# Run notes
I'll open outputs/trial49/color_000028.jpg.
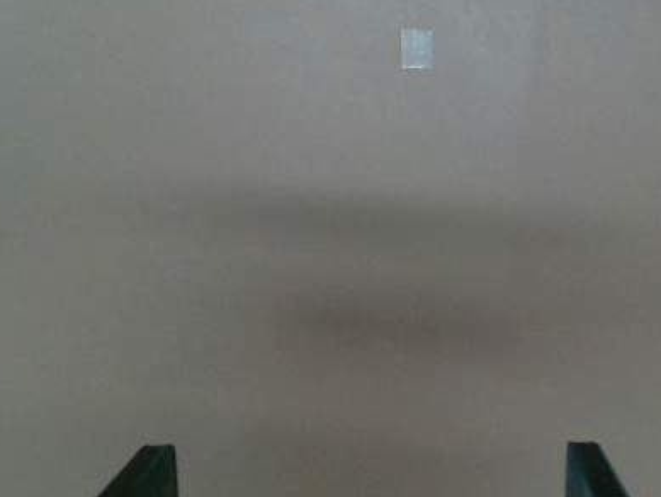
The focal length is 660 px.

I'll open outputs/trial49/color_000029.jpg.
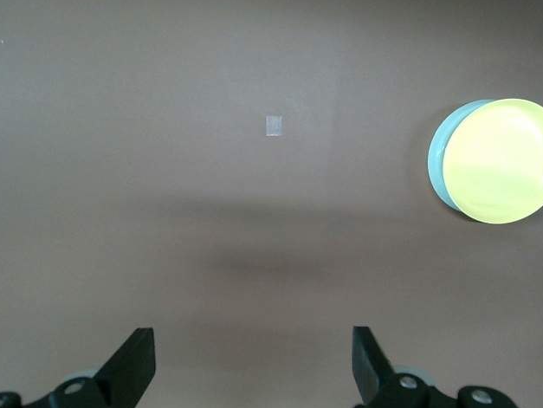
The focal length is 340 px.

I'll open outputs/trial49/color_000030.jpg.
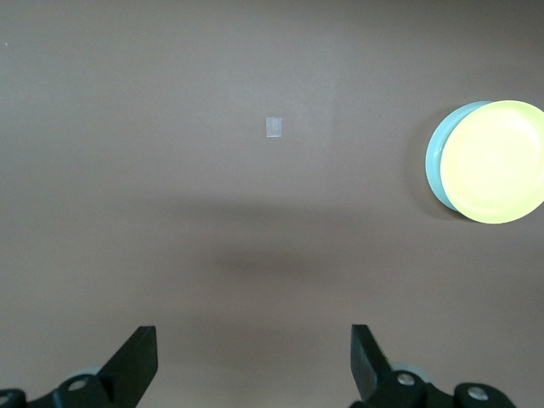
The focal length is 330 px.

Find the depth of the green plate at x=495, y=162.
I'd say 0.509 m.

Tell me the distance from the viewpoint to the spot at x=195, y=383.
That's 0.596 m.

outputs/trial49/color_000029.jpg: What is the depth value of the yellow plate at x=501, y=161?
Depth: 0.507 m.

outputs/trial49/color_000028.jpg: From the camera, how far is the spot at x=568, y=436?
Somewhere near 0.565 m.

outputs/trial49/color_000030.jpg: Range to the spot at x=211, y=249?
Estimated at 0.553 m.

